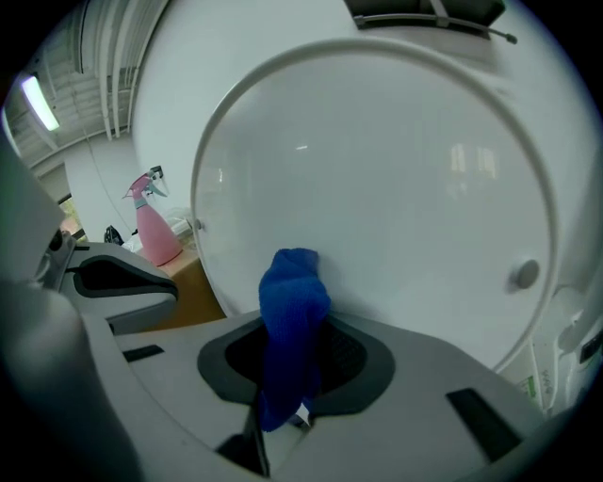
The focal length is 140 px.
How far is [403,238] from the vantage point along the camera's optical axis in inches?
2.49

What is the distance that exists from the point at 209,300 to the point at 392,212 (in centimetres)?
33.4

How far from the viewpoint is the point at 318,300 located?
0.285 feet

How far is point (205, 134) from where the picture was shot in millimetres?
99

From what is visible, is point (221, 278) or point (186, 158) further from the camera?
point (186, 158)

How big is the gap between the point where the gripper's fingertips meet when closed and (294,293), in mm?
33

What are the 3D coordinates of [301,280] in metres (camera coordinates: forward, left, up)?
(0.089, 0.000, -0.025)

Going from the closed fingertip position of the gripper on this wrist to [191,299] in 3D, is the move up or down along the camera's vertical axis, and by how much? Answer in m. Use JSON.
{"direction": "down", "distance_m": 0.060}

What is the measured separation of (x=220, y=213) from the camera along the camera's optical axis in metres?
0.134

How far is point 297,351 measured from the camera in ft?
0.260

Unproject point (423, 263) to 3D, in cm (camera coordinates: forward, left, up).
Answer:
(6.1, -6.4, -1.2)

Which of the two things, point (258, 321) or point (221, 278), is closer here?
point (258, 321)

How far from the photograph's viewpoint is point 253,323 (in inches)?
3.13

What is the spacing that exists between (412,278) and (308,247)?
7.3 centimetres

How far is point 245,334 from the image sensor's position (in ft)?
0.217

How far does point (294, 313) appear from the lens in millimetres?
78

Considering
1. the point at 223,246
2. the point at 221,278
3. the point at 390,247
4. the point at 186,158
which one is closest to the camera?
the point at 390,247

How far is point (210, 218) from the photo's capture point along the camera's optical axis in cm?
14.9

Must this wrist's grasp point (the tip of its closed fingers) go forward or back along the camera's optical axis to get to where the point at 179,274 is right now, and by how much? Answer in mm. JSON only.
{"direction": "forward", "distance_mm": 93}

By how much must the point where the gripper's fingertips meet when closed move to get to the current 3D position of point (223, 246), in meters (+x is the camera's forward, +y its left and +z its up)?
(0.051, 0.085, 0.046)

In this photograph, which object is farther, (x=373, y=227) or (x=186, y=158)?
(x=186, y=158)

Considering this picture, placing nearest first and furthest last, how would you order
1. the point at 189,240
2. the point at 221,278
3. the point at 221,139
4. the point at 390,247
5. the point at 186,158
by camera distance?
the point at 390,247 < the point at 221,139 < the point at 221,278 < the point at 189,240 < the point at 186,158

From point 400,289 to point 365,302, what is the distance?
27 mm

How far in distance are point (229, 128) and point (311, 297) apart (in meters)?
0.136

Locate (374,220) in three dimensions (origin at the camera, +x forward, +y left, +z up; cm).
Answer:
(6.8, -3.8, 1.0)

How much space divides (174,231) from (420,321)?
0.576 m
